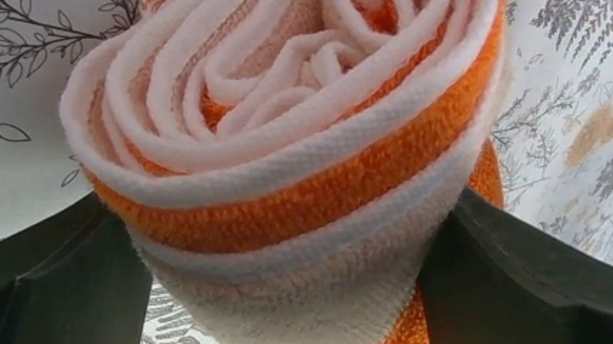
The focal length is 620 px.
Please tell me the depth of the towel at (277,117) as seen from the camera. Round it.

Approximately 10 cm.

